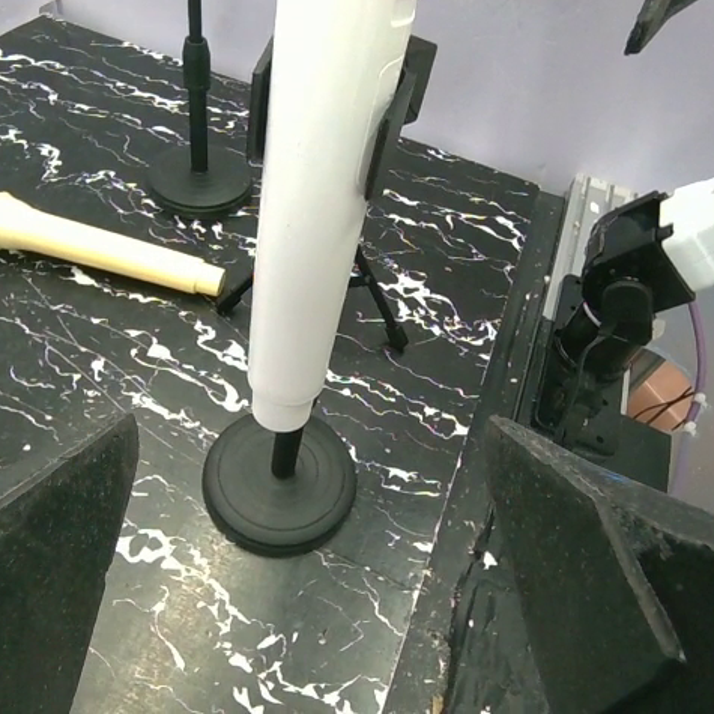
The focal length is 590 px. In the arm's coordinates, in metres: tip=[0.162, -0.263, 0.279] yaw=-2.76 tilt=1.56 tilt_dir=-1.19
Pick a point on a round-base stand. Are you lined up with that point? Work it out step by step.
Round-base stand: at (275, 517)
Going straight down, the gripper lands at: (254, 664)
Error right in the image: about 0.008 m
Error up in the image: about 0.088 m
Image right, in the arm's axes = (cos(yaw), sin(yaw)) = (cos(-2.76), sin(-2.76)) = (-0.928, -0.372)
Image up, in the arm's axes = (-sin(yaw), cos(yaw)) = (0.372, -0.928)
Move = error right * image right + error up * image up = 0.008 * (-0.928, -0.372) + 0.088 * (0.372, -0.928) = (0.025, -0.085) m
Target = tip + move = (0.162, -0.263) + (0.025, -0.085) = (0.187, -0.348) m
Distance to move = sqrt(0.025^2 + (-0.085)^2) = 0.089 m
Lined up (within 0.02 m)? 0.089 >= 0.02, so no
